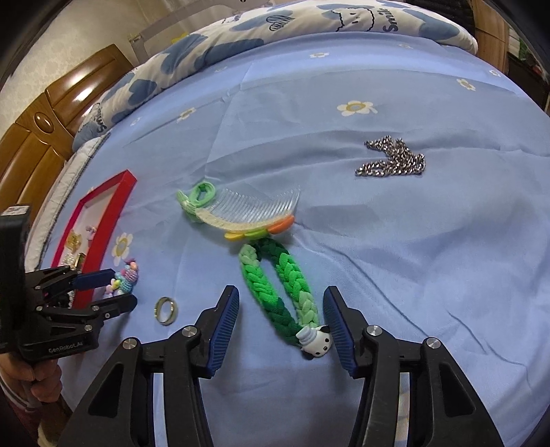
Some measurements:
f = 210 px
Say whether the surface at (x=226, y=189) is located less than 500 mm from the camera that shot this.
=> yes
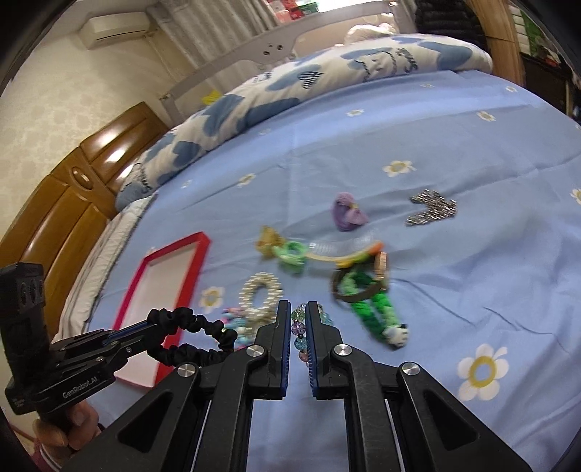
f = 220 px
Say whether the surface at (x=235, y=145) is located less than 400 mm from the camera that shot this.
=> no
